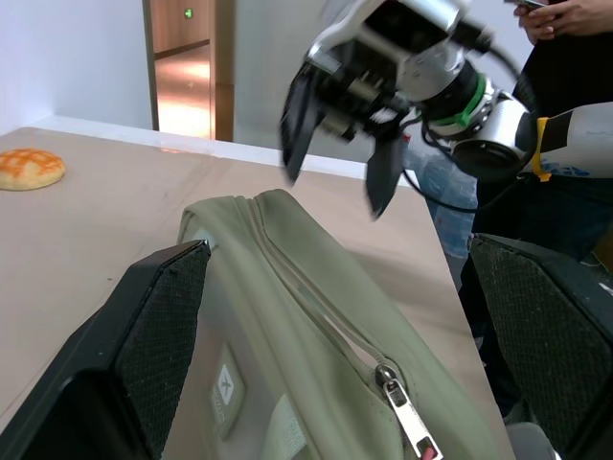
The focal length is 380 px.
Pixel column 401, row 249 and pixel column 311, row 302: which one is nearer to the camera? pixel column 311, row 302
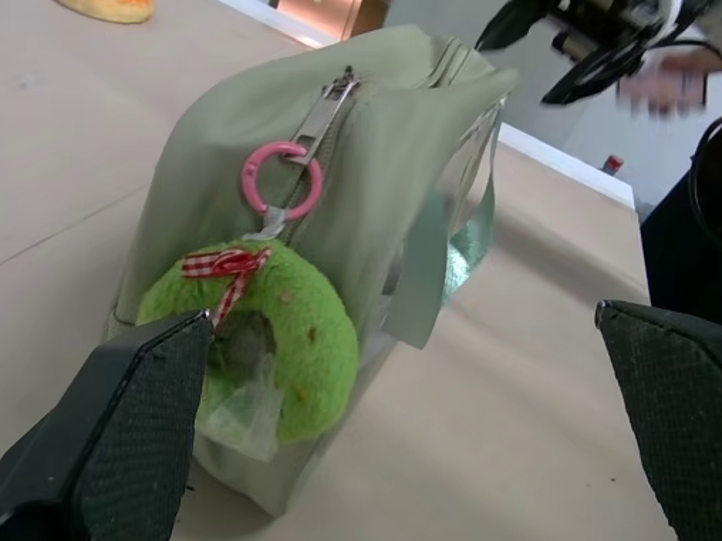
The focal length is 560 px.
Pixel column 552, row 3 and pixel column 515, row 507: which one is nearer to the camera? pixel column 515, row 507
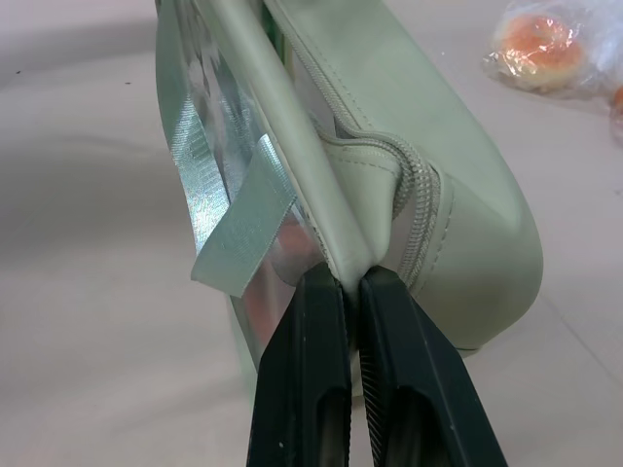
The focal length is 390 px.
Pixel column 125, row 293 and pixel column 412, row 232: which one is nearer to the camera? pixel column 412, row 232
